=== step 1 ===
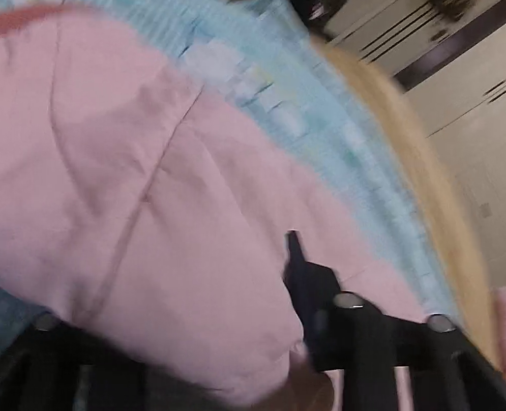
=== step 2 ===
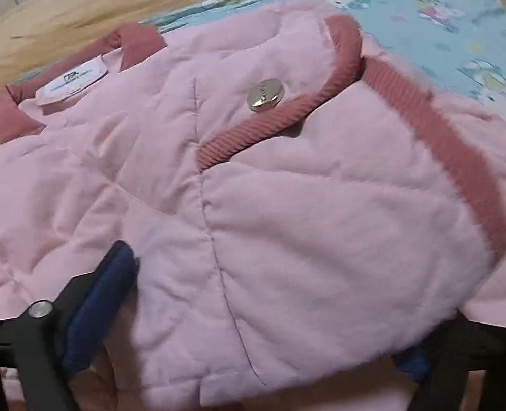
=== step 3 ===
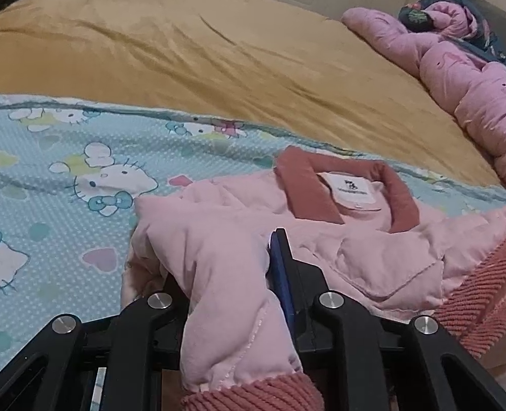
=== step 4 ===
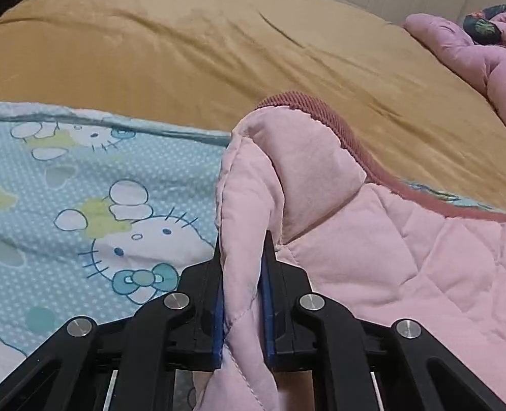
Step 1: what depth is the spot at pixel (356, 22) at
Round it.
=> 2.7 m.
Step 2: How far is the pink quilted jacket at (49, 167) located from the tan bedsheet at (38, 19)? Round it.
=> 0.8 m.
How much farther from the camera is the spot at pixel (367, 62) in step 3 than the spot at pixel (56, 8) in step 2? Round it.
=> 0.4 m.
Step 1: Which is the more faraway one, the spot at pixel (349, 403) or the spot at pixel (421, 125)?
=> The spot at pixel (421, 125).
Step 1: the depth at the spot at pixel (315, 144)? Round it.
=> 0.3 m.
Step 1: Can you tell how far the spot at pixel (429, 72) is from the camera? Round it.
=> 2.1 m.
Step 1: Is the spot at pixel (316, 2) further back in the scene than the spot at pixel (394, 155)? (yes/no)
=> Yes.
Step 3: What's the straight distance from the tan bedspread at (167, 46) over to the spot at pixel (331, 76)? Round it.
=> 0.4 m.
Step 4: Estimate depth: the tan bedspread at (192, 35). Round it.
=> 0.5 m.
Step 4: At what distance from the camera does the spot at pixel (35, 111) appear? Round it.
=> 0.3 m.
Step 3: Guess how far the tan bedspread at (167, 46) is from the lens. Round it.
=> 0.6 m.
